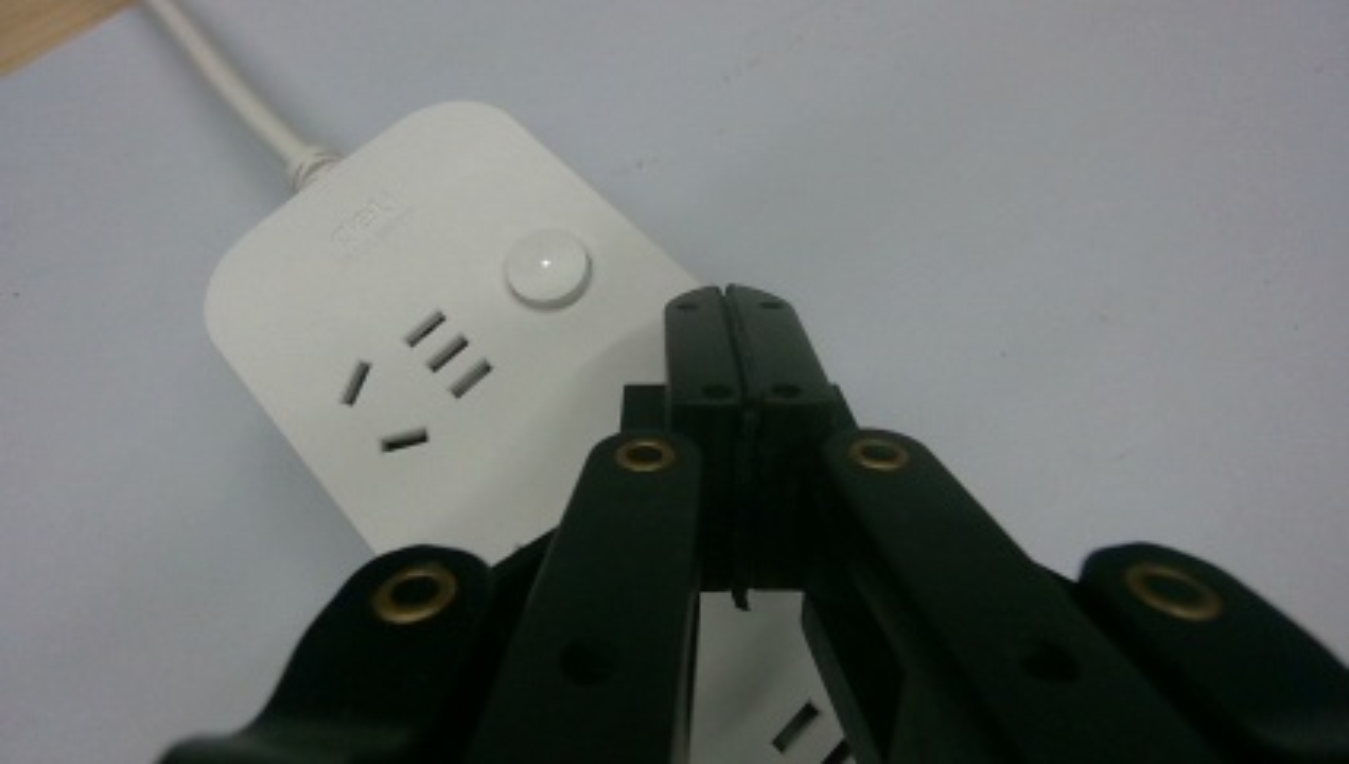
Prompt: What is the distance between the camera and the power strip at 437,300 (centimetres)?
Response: 11.9 centimetres.

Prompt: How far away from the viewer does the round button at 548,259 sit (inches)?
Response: 4.7 inches.

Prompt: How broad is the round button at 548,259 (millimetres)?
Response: 14 millimetres.

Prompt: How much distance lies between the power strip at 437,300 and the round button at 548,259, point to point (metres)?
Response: 0.021 metres.

